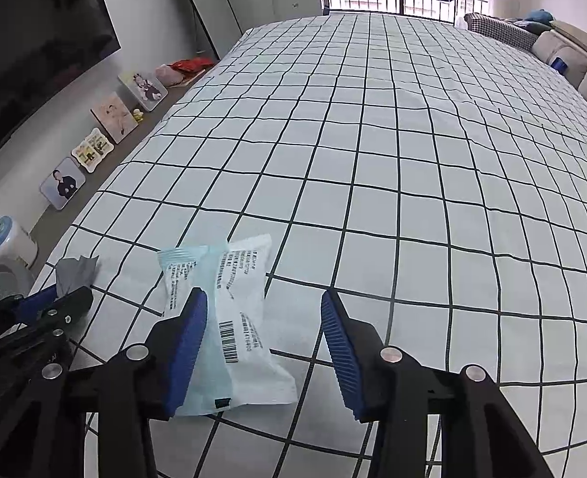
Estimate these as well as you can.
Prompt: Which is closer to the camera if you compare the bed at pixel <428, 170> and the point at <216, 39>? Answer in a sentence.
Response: Of the two, the bed at pixel <428, 170> and the point at <216, 39>, the one nearest the camera is the bed at pixel <428, 170>.

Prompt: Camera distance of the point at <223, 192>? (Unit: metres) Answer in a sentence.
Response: From where the picture was taken, the point at <223, 192> is about 0.240 metres away.

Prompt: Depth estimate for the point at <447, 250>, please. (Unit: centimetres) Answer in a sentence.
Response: Along the camera's viewing axis, the point at <447, 250> is 18.7 centimetres out.

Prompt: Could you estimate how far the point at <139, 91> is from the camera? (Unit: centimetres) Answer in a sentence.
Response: Relative to the camera, the point at <139, 91> sits at a depth of 109.4 centimetres.

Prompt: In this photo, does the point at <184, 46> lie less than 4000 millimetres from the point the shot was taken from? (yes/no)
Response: yes

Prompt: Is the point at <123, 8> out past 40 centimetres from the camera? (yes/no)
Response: yes

